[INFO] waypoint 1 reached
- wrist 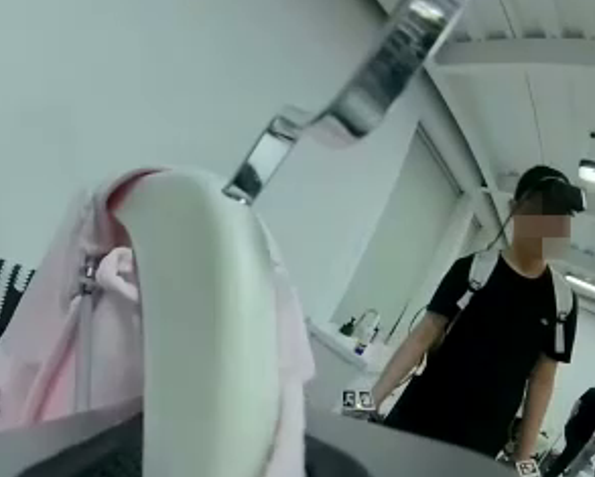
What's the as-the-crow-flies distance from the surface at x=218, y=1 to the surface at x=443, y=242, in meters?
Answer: 3.09
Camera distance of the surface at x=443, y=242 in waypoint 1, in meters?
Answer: 3.31
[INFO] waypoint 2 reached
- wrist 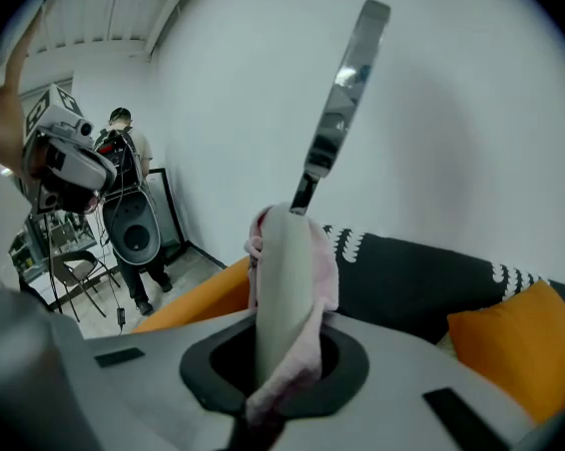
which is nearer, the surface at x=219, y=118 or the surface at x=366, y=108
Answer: surface at x=366, y=108
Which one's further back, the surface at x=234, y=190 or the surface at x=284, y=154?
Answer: surface at x=234, y=190
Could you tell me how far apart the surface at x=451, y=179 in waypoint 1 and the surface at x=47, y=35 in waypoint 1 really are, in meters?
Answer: 3.36
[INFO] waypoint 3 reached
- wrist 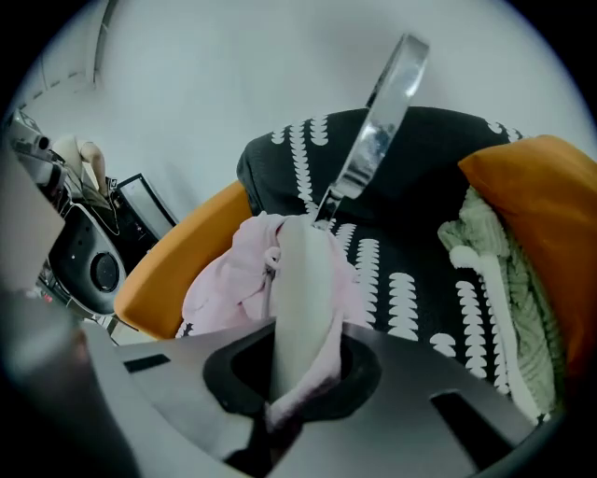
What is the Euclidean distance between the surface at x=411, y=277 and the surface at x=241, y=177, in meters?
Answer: 0.57
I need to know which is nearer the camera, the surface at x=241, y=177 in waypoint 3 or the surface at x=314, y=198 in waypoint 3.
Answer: surface at x=314, y=198 in waypoint 3
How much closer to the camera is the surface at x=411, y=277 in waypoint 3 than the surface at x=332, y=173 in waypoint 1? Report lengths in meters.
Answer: 1.51
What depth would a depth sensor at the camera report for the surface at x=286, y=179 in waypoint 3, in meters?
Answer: 0.42
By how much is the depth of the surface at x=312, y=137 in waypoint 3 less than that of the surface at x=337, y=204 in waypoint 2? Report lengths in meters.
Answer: 0.15
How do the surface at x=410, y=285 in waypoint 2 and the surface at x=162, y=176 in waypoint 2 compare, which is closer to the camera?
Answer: surface at x=410, y=285 in waypoint 2
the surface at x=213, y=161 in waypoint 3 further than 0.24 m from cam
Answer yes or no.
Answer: Yes.
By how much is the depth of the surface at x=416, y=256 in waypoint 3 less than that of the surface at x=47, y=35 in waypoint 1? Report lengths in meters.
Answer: 0.45
